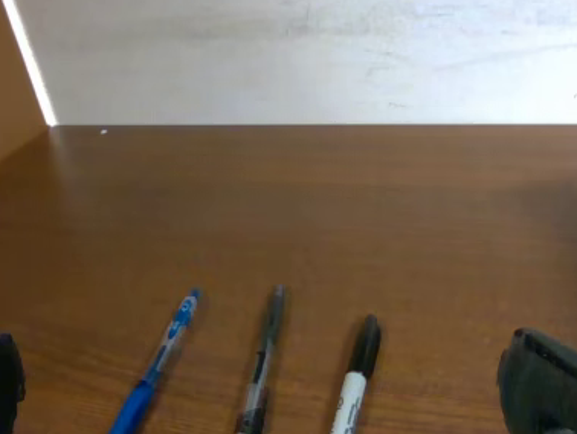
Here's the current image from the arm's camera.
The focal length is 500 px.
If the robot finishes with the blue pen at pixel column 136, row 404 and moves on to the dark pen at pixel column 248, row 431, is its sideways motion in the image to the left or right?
right

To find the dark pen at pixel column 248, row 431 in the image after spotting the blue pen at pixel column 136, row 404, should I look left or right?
right

